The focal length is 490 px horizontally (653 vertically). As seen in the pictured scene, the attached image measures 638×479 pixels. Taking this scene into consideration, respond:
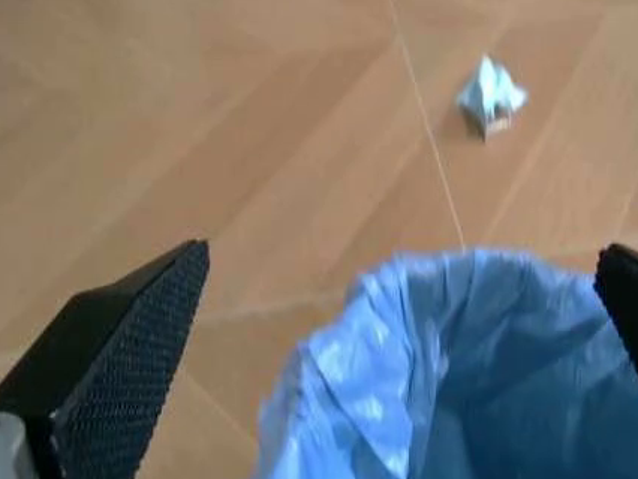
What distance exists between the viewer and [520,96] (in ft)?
2.39

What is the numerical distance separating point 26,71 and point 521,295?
0.88 m

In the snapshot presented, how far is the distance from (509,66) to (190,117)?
1.698 ft

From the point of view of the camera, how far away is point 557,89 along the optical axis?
0.74 m

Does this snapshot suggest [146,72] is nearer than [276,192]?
No

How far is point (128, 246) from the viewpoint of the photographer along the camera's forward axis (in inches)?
25.68

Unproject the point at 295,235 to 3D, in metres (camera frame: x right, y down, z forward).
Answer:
(-0.029, -0.003, 0.635)

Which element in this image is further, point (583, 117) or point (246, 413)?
point (583, 117)

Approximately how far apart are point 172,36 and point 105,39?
12.1cm

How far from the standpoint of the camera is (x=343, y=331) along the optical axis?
27.5cm

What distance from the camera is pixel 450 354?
331 mm

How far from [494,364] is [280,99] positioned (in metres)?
0.53

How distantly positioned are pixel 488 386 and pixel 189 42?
2.350ft

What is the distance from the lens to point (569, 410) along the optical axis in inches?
12.25

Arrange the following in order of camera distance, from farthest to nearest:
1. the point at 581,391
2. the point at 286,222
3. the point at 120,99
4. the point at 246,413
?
the point at 120,99, the point at 286,222, the point at 246,413, the point at 581,391

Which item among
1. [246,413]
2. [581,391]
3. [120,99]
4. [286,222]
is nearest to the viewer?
[581,391]

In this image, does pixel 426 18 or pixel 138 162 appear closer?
pixel 138 162

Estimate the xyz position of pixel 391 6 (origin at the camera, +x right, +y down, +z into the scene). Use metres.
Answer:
(0.134, -0.321, 0.886)

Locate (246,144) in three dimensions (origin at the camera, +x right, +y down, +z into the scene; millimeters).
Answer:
(-106, -105, 731)

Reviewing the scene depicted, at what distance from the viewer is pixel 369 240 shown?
620 mm

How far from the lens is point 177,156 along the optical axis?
730 mm

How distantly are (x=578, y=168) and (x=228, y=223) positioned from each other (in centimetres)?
49.0

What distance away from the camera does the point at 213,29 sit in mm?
888
